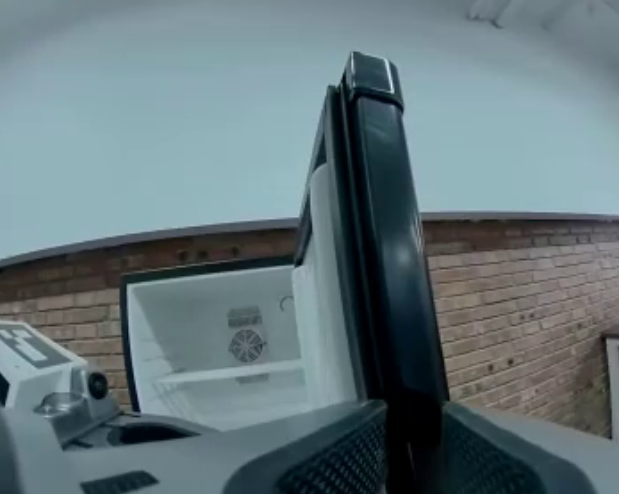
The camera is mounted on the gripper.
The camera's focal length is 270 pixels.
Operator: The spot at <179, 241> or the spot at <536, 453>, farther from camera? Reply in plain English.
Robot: Of the spot at <179, 241> and the spot at <536, 453>, the one farther from the camera is the spot at <179, 241>.
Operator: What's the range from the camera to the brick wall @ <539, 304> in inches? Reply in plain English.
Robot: The camera sees the brick wall @ <539, 304> at a depth of 35.3 inches.
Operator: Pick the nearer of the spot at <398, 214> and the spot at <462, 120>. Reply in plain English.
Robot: Weighing the spot at <398, 214> against the spot at <462, 120> for camera distance, the nearer is the spot at <398, 214>.
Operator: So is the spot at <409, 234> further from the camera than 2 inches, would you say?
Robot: Yes
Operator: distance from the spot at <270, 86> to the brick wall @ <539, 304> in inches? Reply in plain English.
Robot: The estimated distance from the brick wall @ <539, 304> to the spot at <270, 86> is 58.8 inches.
